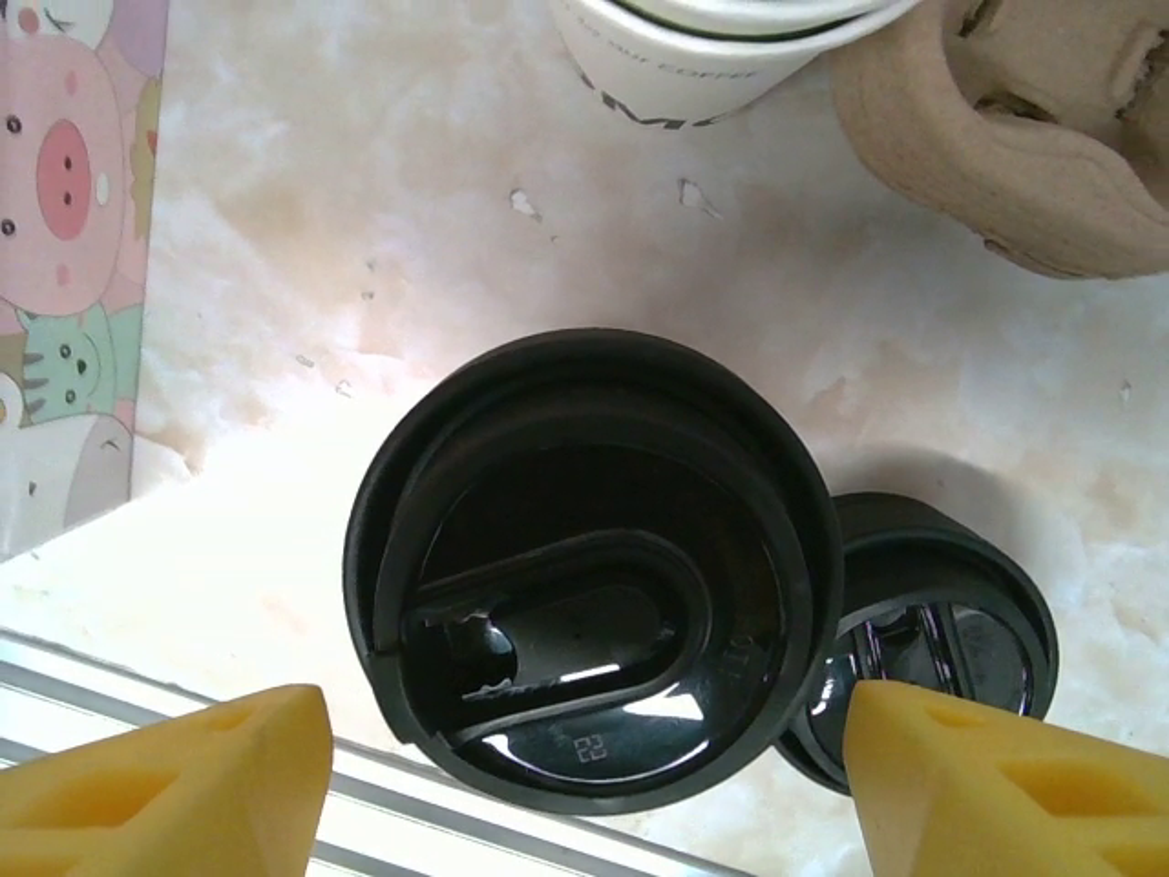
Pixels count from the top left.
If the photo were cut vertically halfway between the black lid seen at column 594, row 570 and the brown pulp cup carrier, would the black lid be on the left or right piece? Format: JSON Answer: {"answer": "left"}
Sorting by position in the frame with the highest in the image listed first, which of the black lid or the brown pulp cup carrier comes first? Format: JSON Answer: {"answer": "the brown pulp cup carrier"}
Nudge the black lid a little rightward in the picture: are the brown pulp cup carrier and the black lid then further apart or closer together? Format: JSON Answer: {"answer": "closer together"}
